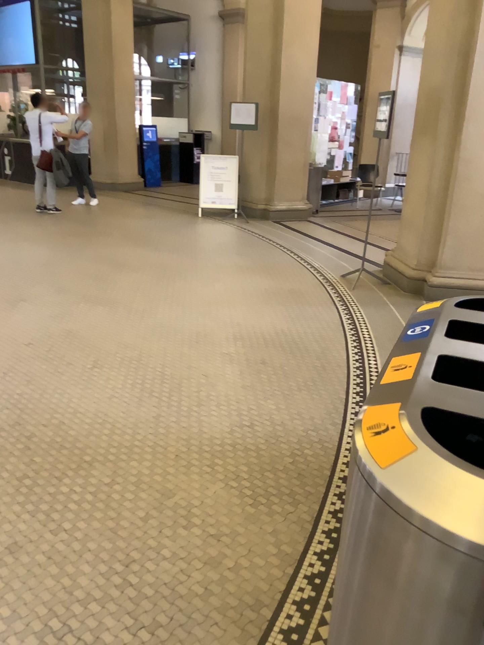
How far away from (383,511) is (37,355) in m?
3.15

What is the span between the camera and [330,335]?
13.3ft

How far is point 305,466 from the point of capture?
249 centimetres

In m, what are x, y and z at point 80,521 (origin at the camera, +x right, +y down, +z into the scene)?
(-0.64, 0.79, 2.10)

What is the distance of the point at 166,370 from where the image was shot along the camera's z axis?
3.41 meters

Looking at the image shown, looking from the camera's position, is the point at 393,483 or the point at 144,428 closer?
the point at 393,483

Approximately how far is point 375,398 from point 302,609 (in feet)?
3.39

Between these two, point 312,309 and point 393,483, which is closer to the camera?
point 393,483

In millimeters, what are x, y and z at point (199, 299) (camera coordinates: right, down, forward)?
(-390, -185, 4734)

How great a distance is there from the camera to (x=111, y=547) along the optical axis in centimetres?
198

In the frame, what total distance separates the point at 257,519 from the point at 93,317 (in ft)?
8.44

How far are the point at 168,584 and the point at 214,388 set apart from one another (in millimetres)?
1463

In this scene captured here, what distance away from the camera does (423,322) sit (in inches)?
57.5

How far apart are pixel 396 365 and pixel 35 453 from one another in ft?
6.41

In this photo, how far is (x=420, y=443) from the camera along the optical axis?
877 mm

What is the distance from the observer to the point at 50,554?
1.94m

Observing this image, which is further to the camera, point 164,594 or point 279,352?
point 279,352

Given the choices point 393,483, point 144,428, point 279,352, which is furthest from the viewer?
point 279,352

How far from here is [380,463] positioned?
0.86 metres

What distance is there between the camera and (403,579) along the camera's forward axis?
81 centimetres

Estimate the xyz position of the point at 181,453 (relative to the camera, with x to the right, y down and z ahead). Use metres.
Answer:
(-0.30, 0.64, 2.57)

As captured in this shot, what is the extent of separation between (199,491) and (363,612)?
4.84 feet

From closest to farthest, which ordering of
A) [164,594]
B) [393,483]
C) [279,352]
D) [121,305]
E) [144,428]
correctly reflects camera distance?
[393,483] → [164,594] → [144,428] → [279,352] → [121,305]
